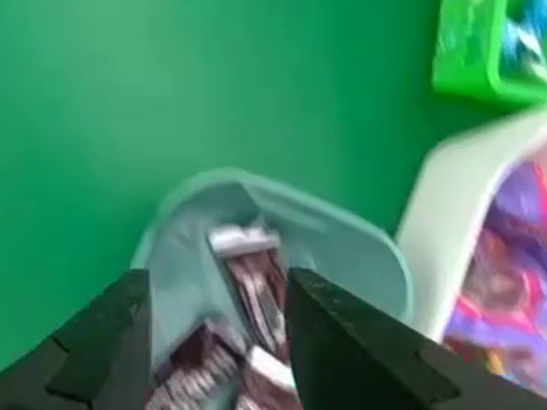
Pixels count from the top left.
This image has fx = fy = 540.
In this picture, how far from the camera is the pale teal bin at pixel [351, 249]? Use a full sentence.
From the viewpoint of this photo, the pale teal bin at pixel [351, 249] is 0.227 meters away.
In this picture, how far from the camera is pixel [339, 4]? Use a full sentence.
From the viewpoint of this photo, pixel [339, 4] is 0.277 meters away.
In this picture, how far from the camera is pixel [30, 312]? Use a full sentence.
From the viewpoint of this photo, pixel [30, 312] is 0.224 meters away.
